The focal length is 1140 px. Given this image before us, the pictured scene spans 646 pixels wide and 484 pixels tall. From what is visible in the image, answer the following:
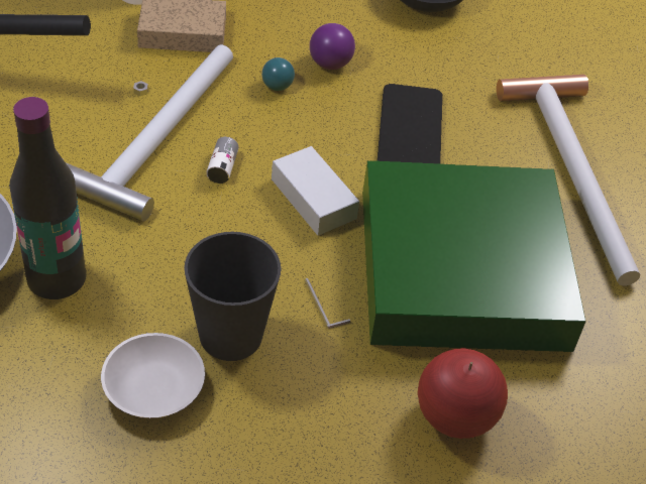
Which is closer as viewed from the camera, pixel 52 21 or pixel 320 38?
pixel 52 21

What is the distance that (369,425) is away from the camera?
42.67 inches

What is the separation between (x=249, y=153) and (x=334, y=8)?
0.300 metres

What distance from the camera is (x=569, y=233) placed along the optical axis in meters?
1.270

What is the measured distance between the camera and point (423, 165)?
1.249 m

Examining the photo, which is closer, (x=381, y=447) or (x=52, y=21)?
(x=381, y=447)

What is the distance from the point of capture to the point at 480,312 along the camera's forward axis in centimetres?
111.9

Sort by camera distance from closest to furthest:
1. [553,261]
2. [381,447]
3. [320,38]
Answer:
[381,447] < [553,261] < [320,38]

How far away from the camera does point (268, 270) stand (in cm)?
109.4

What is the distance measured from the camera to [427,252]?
1.165 meters

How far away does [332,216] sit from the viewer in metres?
1.228

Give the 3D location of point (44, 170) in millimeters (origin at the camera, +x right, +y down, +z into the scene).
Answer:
(-252, -64, 1036)

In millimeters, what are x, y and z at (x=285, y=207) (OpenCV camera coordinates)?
(-42, -38, 1263)

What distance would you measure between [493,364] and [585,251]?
10.19 inches

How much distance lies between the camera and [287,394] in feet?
3.606

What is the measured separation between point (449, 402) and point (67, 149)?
54.4 cm

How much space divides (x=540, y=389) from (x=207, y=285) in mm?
343
